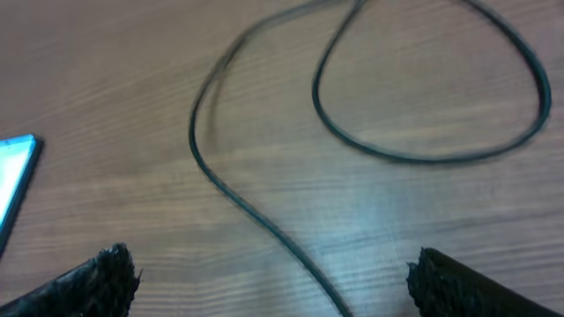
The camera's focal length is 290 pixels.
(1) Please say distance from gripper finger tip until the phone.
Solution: It's 0.314 m.
